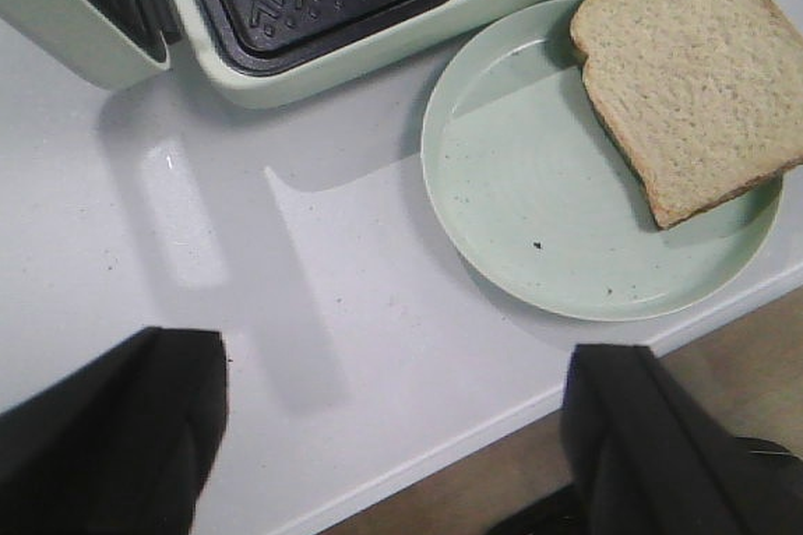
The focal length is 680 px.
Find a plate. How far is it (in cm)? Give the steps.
Location: (535, 196)
Opposite edges: (449, 64), (707, 295)
Span in the image = sqrt((707 - 449)**2 + (295 - 64)**2) = 346 px
Real span ~ 17.9 cm
Distance = focal length * real span / span in the image = 680 * 17.9 / 346 = 35.2 cm
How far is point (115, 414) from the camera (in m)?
0.088
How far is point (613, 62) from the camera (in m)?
0.369
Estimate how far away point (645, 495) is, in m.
0.077
